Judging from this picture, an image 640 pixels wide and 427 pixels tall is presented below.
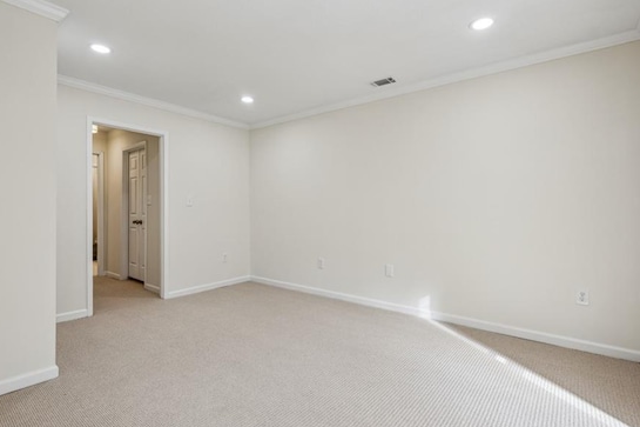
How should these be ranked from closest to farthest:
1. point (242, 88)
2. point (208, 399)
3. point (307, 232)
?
point (208, 399) < point (242, 88) < point (307, 232)

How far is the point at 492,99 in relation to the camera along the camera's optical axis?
3319 millimetres

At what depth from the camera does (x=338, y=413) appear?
1.99 metres

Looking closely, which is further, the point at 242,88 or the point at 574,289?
the point at 242,88

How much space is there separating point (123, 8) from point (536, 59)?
10.5ft

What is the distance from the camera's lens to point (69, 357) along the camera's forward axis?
105 inches

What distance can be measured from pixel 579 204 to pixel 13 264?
405 cm

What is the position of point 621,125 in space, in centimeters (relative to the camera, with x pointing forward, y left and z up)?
(274, -227, 66)

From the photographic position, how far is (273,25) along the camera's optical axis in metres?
2.55

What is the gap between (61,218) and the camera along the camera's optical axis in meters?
3.59

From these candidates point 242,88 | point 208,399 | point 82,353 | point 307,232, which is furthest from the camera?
point 307,232

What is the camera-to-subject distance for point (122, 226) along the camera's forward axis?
561 cm

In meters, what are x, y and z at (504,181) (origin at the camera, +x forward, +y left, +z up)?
(3.25, -1.66, 0.29)

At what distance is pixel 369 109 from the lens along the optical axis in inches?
165

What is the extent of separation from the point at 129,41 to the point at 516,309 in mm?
3934

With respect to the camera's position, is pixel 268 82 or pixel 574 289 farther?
pixel 268 82

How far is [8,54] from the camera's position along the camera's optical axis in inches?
84.2

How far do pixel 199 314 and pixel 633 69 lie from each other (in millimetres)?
4357

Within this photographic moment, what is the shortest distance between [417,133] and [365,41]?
50.9 inches

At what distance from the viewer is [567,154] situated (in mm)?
2934

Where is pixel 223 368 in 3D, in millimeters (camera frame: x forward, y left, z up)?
(2528, 689, -1106)

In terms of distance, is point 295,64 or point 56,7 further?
point 295,64

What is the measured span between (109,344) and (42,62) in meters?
2.19
